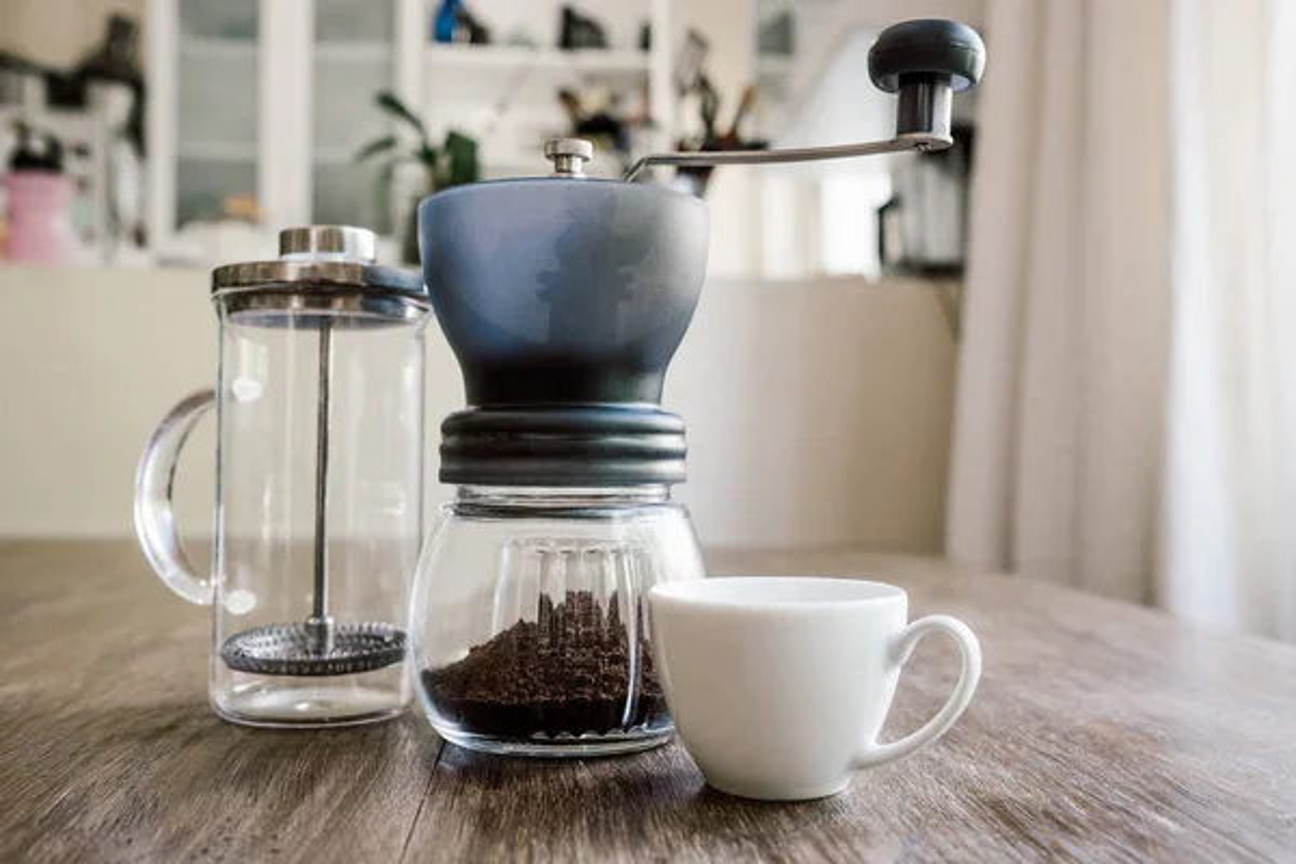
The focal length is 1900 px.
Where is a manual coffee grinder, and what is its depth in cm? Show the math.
Pixel: (586, 424)
Edge pixels: (456, 741), (891, 29)
Span in pixels = sqrt((891 - 456)^2 + (741 - 29)^2) = 834 px
True span: about 25.1 cm
Depth = focal length * true span / span in pixels = 1900 * 25.1 / 834 = 57.2 cm
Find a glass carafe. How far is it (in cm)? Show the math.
Pixel: (305, 482)
Edge pixels: (292, 724), (322, 227)
Span in pixels = sqrt((322 - 292)^2 + (724 - 227)^2) = 498 px
True span: about 17.2 cm
Depth = focal length * true span / span in pixels = 1900 * 17.2 / 498 = 65.6 cm
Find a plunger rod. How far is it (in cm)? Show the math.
Pixel: (320, 500)
Edge pixels: (320, 651), (325, 318)
Span in pixels = sqrt((325 - 320)^2 + (651 - 318)^2) = 333 px
True span: about 11.1 cm
Depth = focal length * true span / span in pixels = 1900 * 11.1 / 333 = 63.3 cm
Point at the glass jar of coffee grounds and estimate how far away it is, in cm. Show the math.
Pixel: (547, 618)
Edge pixels: (471, 746), (623, 489)
Span in pixels = sqrt((623 - 471)^2 + (746 - 489)^2) = 299 px
True span: about 9.1 cm
Depth = focal length * true span / span in pixels = 1900 * 9.1 / 299 = 57.8 cm
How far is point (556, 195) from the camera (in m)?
0.56
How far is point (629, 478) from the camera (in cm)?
57.2
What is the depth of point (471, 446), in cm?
57.5
